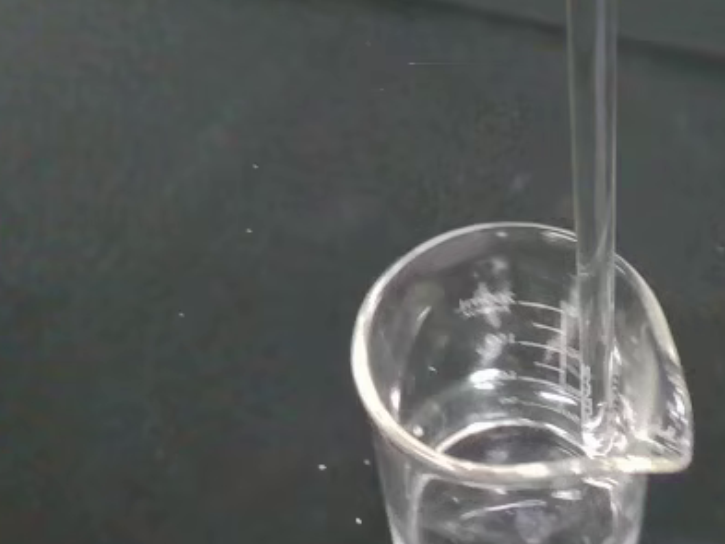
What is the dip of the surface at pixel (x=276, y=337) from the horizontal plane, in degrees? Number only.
0
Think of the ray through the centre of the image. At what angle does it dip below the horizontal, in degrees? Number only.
51
